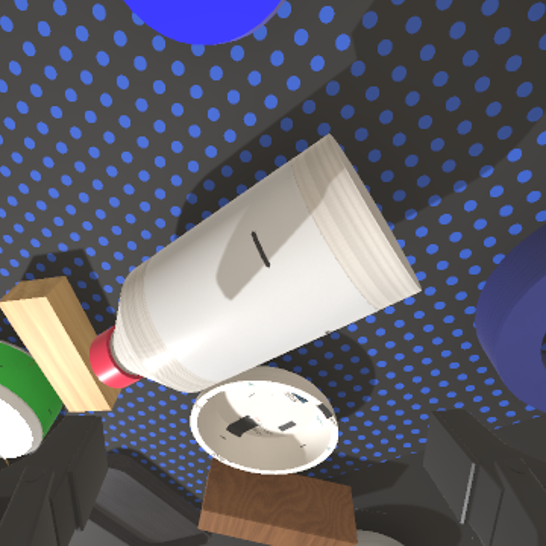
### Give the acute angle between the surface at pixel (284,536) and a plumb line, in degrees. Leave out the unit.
89

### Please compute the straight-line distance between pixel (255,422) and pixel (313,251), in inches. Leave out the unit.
7

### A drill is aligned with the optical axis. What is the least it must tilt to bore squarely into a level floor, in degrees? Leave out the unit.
32

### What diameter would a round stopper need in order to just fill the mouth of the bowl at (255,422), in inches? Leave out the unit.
3

